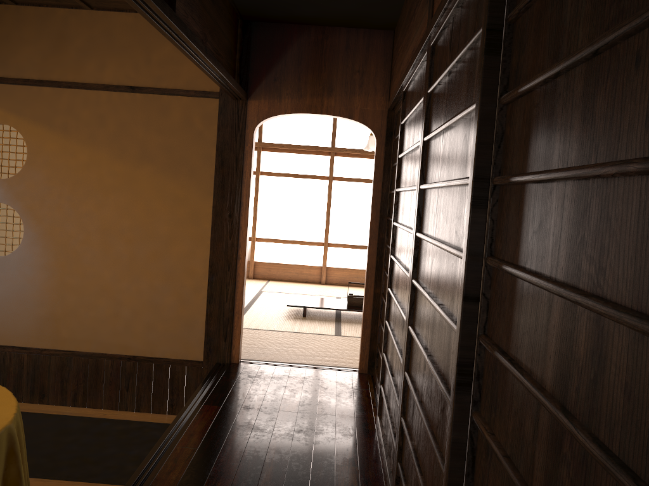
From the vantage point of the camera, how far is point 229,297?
4.28 m

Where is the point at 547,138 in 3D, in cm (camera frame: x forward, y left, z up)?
(106, -42, 17)

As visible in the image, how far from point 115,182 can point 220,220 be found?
2.79ft

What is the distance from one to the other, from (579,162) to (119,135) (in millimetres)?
3915

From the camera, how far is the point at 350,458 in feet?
9.43

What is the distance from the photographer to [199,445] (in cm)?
290

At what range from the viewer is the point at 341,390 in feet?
12.7

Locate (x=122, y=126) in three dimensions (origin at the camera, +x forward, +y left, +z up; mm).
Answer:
(4237, 1522, 759)

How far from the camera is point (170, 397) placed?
14.2 feet

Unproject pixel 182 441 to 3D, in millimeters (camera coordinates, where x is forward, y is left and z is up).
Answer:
(2931, 742, -1121)

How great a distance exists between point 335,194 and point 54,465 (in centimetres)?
963

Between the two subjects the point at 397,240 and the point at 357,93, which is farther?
the point at 357,93

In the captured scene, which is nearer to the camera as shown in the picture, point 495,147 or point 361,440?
point 495,147

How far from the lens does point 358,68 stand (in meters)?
4.17

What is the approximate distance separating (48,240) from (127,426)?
5.01ft

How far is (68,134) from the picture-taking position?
14.0ft

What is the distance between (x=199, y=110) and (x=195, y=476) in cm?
262

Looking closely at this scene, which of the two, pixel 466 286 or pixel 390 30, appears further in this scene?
pixel 390 30

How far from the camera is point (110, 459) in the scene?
358cm

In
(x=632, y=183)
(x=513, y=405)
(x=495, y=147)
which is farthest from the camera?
(x=495, y=147)

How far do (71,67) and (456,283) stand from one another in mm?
3762

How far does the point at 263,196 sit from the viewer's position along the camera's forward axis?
1254 centimetres

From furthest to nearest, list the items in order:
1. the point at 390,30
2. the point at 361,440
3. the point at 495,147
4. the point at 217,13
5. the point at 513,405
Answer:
the point at 390,30
the point at 217,13
the point at 361,440
the point at 495,147
the point at 513,405
